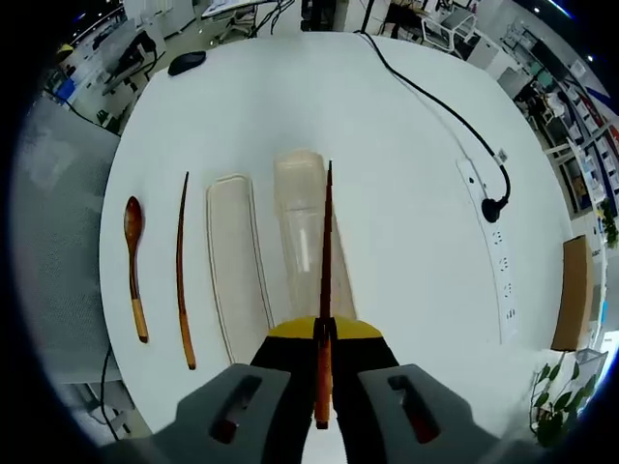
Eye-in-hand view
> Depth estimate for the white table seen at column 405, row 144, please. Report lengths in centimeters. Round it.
25 cm
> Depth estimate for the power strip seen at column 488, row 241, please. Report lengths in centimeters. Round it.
22 cm
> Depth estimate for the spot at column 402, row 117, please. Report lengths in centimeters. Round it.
26 cm
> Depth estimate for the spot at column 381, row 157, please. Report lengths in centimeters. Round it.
24 cm
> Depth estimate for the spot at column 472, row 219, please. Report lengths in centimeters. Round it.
22 cm
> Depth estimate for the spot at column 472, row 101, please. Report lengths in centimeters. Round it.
32 cm
